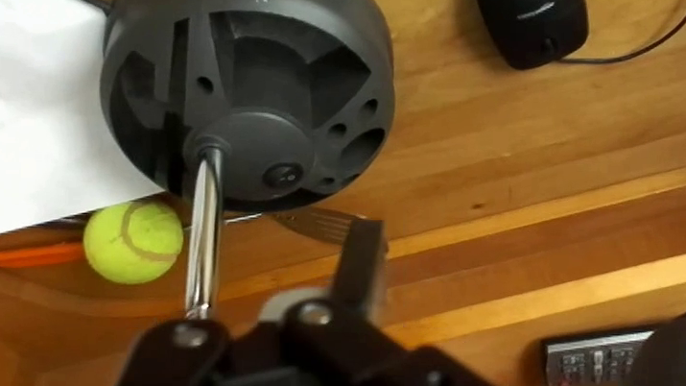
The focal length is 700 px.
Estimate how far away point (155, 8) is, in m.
0.35
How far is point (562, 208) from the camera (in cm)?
57.7
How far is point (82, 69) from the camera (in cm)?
42.6
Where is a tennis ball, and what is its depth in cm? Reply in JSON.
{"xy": [132, 231], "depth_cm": 47.1}
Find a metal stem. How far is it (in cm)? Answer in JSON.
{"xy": [209, 205], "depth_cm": 34.3}
